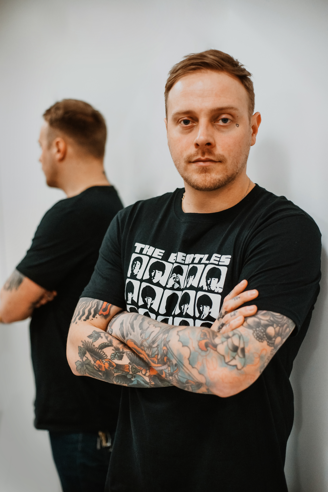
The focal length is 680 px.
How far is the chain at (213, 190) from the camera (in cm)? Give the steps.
Edge pixels: (184, 185), (254, 185)
True size ≈ 12.9 cm
Size in pixels = 254 − 184 = 70 px
Distance = focal length × true size ÷ size in pixels = 680 × 12.9 ÷ 70 = 125.3 cm
